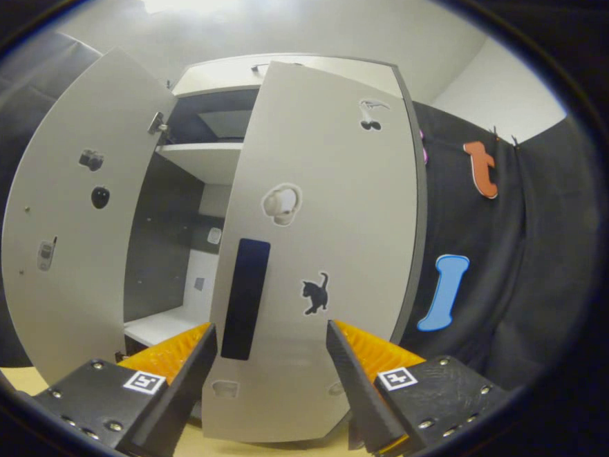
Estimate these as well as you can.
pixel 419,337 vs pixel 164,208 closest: pixel 164,208
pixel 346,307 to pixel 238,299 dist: 0.113 m
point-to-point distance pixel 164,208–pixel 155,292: 0.244 m
